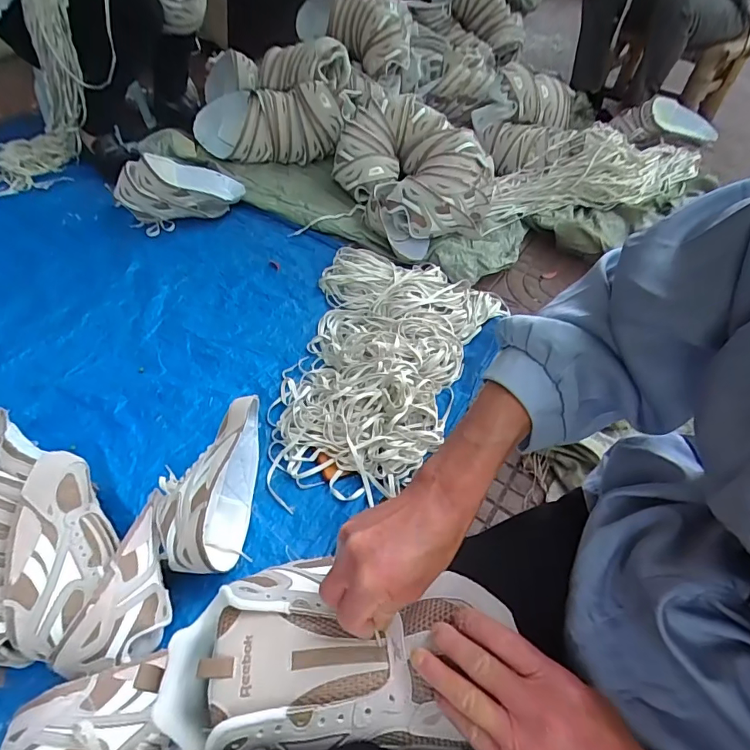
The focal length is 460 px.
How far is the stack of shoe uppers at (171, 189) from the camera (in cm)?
120.3
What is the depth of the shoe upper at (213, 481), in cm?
67.9
